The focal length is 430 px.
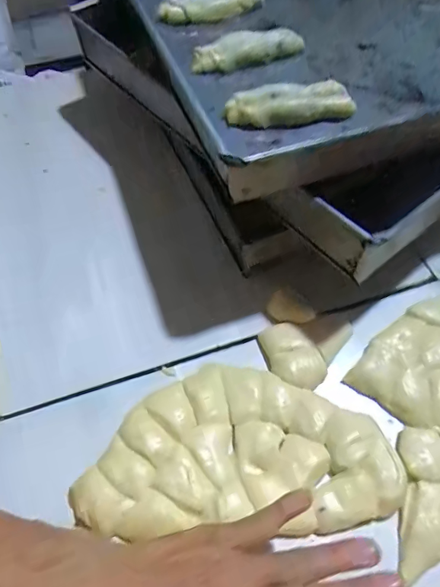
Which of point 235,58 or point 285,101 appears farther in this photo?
point 235,58

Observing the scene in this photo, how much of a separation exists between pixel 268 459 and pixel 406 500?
0.104 m

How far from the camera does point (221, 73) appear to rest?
0.430 meters

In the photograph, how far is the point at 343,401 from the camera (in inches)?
14.48

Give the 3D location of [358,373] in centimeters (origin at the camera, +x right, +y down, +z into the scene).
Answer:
(11.9, 6.9, 37.0)

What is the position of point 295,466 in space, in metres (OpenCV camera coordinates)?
(0.058, 0.134, 0.332)

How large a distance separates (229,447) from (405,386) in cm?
15.5

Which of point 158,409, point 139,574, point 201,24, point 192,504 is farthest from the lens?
point 201,24

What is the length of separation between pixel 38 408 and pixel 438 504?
32.6 centimetres

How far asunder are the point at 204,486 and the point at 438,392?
20.6 cm

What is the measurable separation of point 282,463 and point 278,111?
288mm

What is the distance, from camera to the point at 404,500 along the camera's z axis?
0.316 metres

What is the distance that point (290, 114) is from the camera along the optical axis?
36.5cm

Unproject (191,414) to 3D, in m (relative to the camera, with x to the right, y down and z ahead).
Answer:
(-0.023, 0.098, 0.347)

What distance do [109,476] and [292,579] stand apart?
15.3 centimetres

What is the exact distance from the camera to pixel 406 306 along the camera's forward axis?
41.2 cm

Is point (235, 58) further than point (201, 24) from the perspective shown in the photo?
No

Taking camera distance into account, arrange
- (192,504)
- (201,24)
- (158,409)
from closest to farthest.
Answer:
(192,504), (158,409), (201,24)

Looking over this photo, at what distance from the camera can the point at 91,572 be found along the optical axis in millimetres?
226

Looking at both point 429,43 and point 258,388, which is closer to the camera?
point 258,388

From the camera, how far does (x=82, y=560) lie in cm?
22.8

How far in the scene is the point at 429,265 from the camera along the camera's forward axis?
44.3cm

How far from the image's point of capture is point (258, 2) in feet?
1.594
